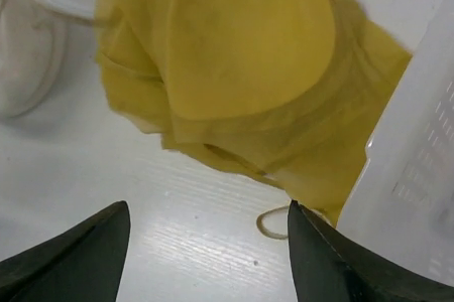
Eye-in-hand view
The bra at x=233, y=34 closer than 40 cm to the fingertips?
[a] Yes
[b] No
[a] Yes
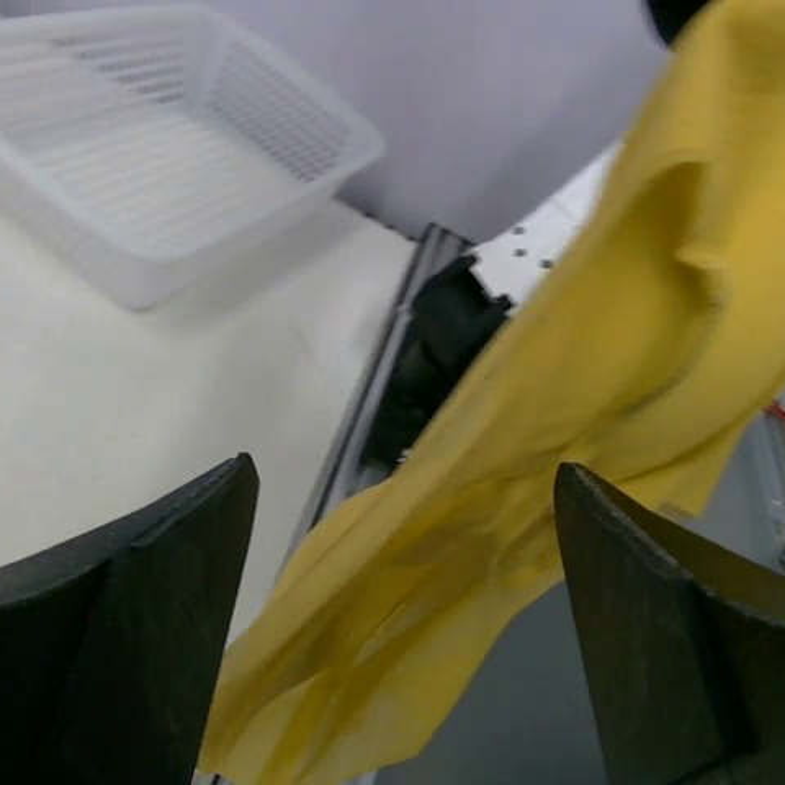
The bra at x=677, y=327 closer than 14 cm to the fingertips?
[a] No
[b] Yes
[b] Yes
